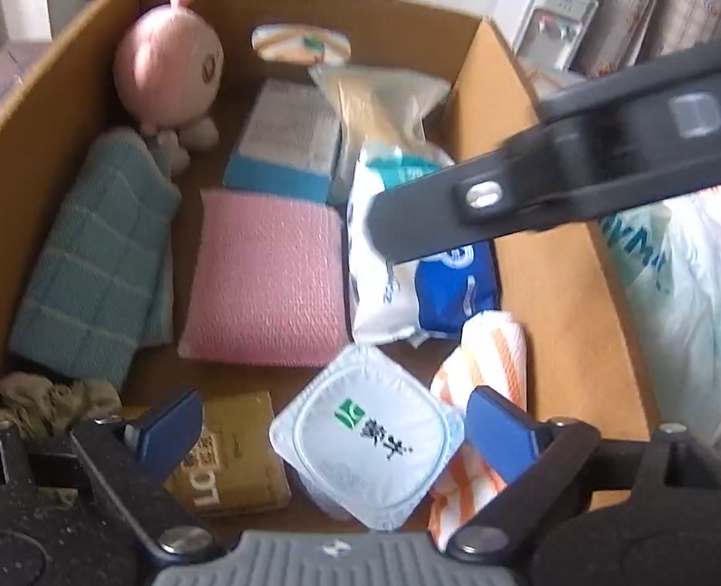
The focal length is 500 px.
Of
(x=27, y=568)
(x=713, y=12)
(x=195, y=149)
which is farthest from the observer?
(x=713, y=12)

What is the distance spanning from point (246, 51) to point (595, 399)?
35.0 cm

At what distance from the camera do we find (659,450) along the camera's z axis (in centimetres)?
8.3

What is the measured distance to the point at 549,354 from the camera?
0.739 feet

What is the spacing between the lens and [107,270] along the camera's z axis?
239mm

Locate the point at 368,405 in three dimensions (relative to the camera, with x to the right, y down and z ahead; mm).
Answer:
(4, 45, 199)

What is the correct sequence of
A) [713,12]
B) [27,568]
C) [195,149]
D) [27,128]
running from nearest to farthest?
[27,568]
[27,128]
[195,149]
[713,12]

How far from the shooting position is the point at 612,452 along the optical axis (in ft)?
0.29

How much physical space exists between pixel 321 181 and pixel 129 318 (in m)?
0.15

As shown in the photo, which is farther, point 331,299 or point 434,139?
point 434,139

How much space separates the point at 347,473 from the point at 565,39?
1.83 meters

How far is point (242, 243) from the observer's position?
0.27 meters

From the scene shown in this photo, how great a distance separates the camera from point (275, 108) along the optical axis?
36.2cm

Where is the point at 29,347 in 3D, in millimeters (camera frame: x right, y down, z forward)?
(-158, 27, 203)

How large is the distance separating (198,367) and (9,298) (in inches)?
4.14

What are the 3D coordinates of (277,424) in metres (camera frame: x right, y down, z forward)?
(-0.031, 0.050, 0.184)

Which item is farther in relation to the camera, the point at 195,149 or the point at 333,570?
the point at 195,149

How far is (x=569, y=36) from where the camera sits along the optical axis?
5.020ft

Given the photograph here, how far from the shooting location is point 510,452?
0.12m

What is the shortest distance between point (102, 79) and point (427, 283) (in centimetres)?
24.6

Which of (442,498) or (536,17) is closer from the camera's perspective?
(442,498)

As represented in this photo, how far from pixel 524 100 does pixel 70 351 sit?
28.5cm

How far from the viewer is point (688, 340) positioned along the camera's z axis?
0.23m
